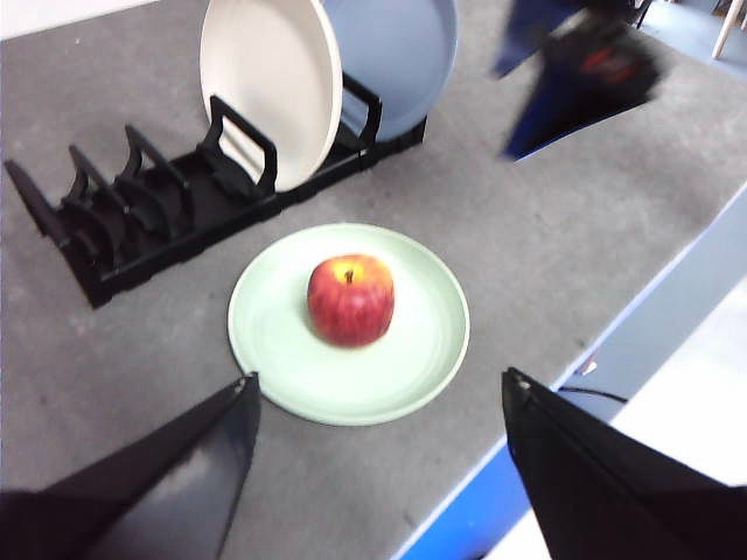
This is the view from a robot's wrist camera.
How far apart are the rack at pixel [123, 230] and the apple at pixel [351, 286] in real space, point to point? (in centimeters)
Around 23 centimeters.

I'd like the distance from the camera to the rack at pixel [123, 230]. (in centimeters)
Roughly 48 centimeters.

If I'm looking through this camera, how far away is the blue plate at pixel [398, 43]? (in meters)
0.57 meters from the camera.

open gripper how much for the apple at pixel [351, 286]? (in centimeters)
About 7 centimeters.

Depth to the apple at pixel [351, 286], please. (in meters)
The apple at pixel [351, 286] sits about 0.40 meters away.

